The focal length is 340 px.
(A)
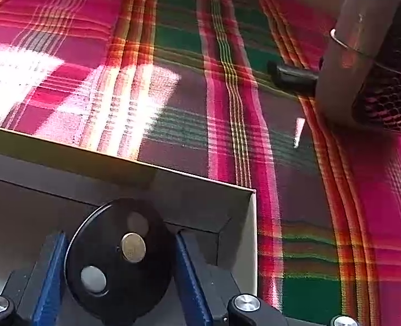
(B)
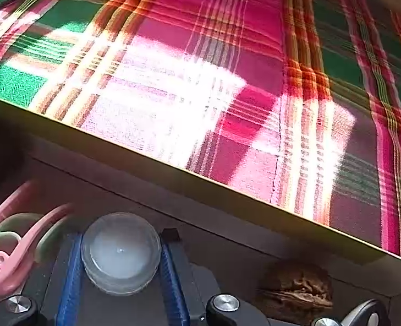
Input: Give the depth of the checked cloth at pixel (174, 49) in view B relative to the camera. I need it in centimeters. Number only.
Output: 19.5
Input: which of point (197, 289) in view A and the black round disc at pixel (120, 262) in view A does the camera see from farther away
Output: black round disc at pixel (120, 262) in view A
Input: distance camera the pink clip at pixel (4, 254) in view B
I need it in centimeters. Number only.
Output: 9.8
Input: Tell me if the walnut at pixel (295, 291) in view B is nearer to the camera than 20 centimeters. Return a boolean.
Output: True
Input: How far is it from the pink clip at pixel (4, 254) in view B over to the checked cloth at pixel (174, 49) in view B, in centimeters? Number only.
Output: 14.8
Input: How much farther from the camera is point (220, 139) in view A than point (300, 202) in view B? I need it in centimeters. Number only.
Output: 3.2
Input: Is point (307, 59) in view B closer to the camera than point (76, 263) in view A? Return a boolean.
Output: False
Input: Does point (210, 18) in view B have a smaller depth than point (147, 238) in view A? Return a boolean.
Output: False
